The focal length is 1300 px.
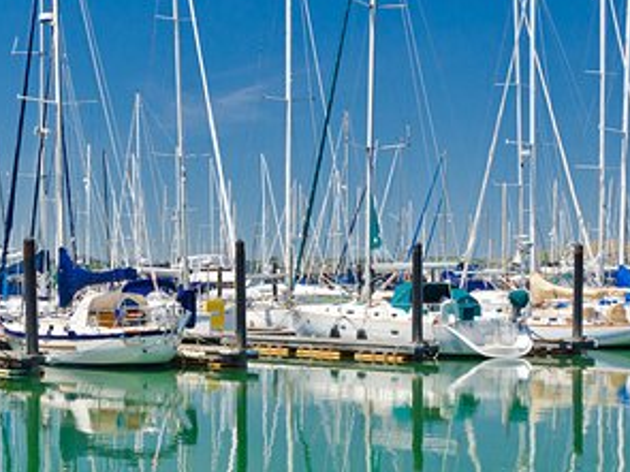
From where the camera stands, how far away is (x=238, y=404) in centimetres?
2502

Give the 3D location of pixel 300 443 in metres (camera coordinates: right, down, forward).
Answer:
(-0.22, 3.15, 19.67)

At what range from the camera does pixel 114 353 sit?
31515 millimetres

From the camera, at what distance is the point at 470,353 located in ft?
118

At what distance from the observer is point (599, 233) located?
47238mm

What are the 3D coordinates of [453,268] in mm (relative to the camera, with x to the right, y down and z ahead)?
(5659, 1340, 53871)

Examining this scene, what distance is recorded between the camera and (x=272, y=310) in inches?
1563

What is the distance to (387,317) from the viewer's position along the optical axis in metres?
36.1

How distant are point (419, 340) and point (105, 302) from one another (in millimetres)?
8516

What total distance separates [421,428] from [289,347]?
50.4ft

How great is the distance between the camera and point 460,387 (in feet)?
92.6

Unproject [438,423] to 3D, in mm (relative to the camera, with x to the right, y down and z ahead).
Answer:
(2084, 3166, 21939)

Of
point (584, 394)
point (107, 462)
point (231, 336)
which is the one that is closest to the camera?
point (107, 462)

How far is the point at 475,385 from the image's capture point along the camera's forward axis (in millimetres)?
28719

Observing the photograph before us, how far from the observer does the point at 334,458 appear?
18194 mm

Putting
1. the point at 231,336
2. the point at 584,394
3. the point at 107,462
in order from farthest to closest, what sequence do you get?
the point at 231,336
the point at 584,394
the point at 107,462

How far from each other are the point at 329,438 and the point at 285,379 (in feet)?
34.0

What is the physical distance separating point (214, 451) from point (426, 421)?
4886mm

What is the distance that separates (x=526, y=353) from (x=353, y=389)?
9.39 meters

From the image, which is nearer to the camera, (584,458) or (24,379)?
(584,458)

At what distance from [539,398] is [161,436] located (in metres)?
8.86

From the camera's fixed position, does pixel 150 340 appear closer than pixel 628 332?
Yes

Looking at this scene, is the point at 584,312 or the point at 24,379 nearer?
the point at 24,379
